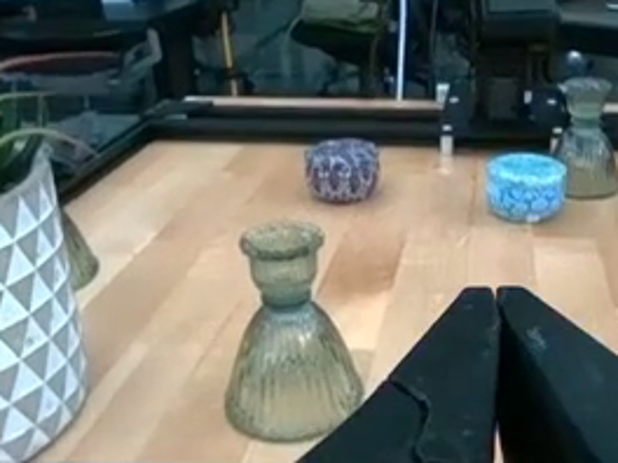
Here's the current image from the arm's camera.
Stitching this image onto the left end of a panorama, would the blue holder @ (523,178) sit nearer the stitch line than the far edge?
Yes
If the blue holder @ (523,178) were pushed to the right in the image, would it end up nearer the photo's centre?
No
